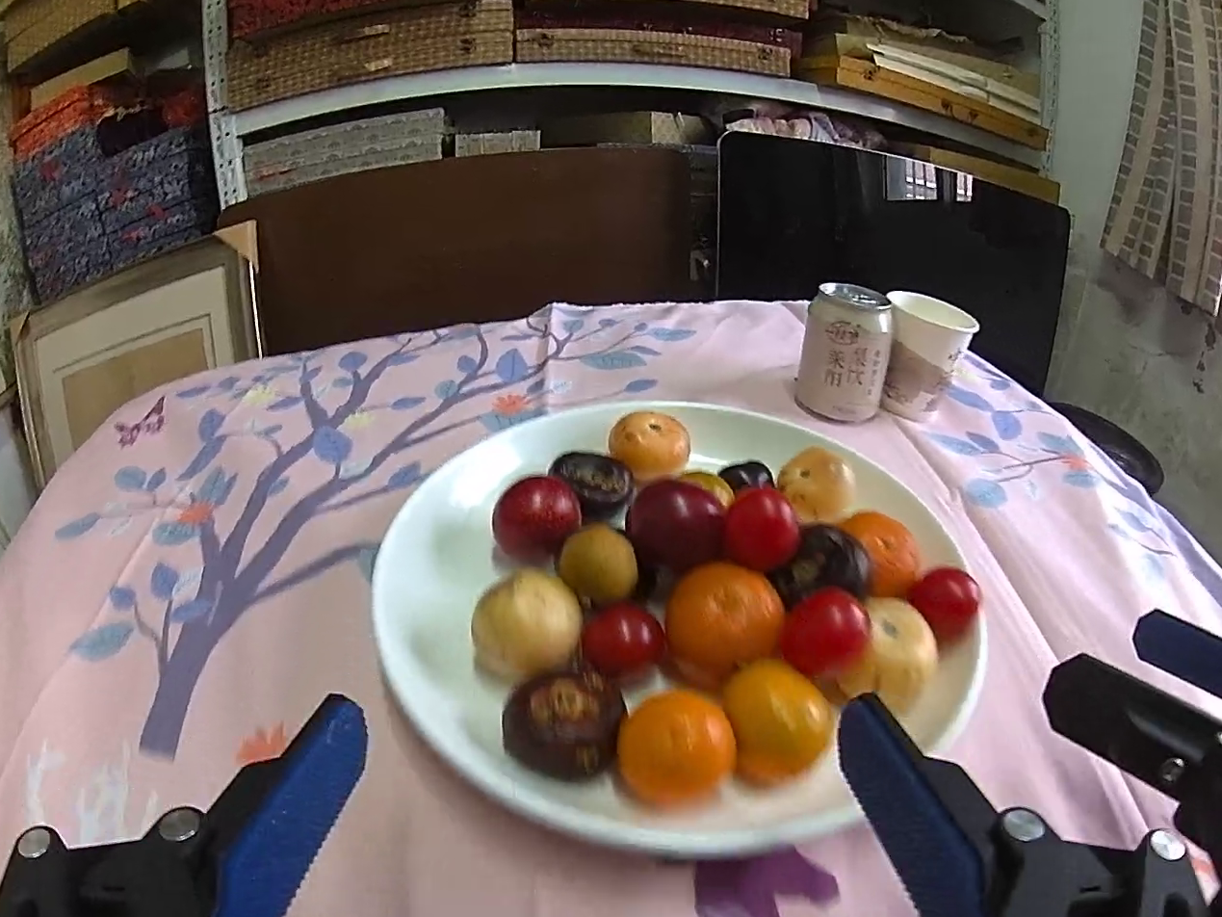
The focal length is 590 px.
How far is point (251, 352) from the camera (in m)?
0.910
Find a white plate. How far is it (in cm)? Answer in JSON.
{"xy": [435, 566], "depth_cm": 25.3}
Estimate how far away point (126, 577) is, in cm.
26.7
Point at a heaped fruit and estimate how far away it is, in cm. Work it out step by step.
Pixel: (537, 514)
Opposite edges: (503, 551), (565, 482)
Apparent span = √((565 − 503)² + (551 − 482)²) = 93 px
Real span ≈ 4.1 cm
Depth = focal length × real span ÷ apparent span = 590 × 4.1 ÷ 93 = 26.0 cm
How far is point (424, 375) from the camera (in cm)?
43.8
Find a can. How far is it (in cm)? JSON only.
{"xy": [847, 340], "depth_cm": 35.8}
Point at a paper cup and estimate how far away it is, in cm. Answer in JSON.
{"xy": [933, 331], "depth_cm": 34.8}
